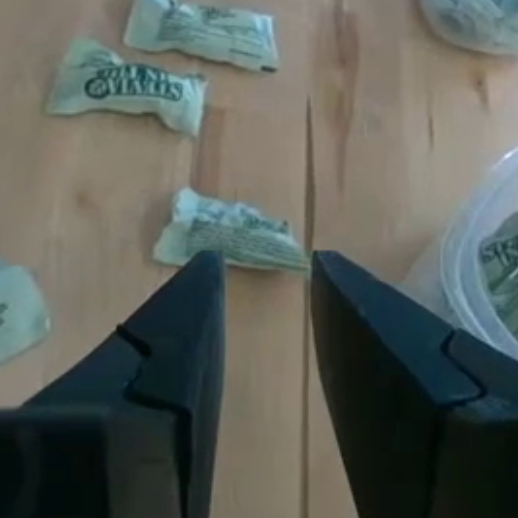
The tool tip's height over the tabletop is 9 centimeters.
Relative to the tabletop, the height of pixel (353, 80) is 0 centimeters.
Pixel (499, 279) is 3 centimeters above the tabletop.
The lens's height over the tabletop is 19 centimeters.
